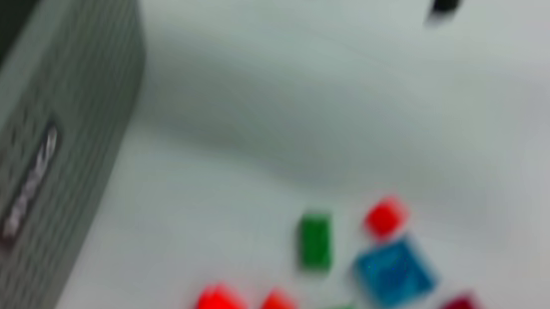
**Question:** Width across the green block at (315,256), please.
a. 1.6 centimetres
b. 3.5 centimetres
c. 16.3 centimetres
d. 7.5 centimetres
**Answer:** a

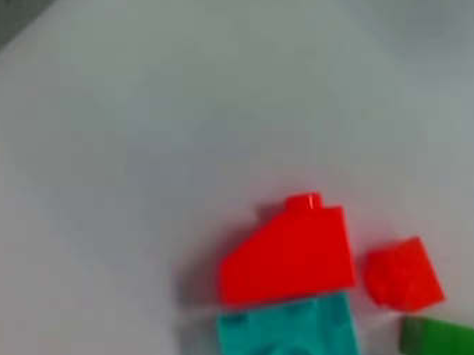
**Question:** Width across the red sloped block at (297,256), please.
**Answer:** 1.9 centimetres

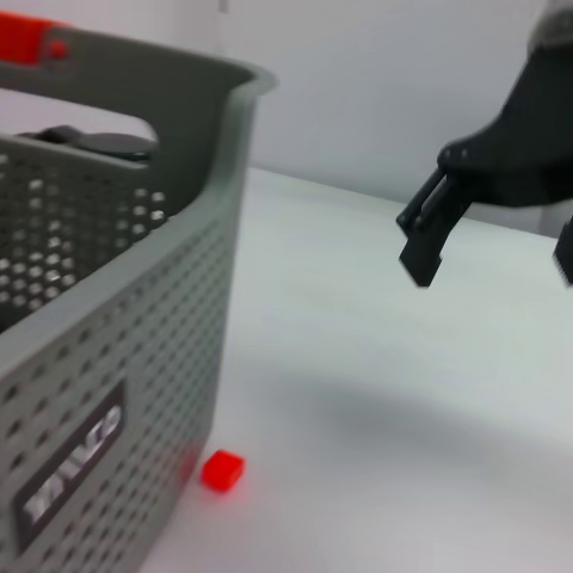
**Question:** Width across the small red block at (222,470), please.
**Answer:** 1.8 centimetres

